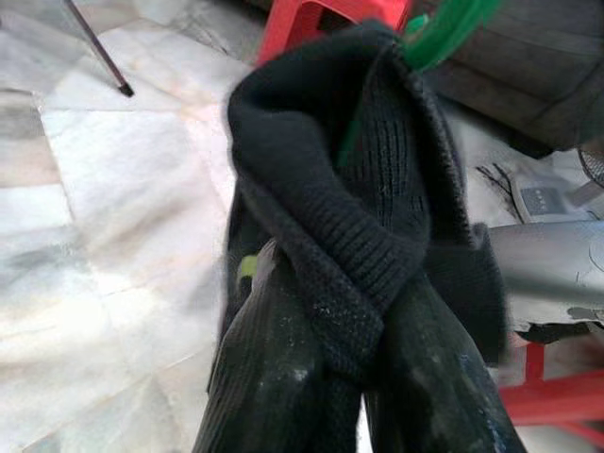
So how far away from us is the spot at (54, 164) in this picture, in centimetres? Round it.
88 centimetres
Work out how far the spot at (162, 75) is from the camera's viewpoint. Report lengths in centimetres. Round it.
110 centimetres
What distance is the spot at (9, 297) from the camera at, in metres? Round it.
0.73 metres
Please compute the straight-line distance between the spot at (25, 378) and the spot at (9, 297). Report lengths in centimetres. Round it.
16 centimetres
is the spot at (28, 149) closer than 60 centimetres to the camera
nope
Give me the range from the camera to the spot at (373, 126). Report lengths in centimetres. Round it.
7 centimetres
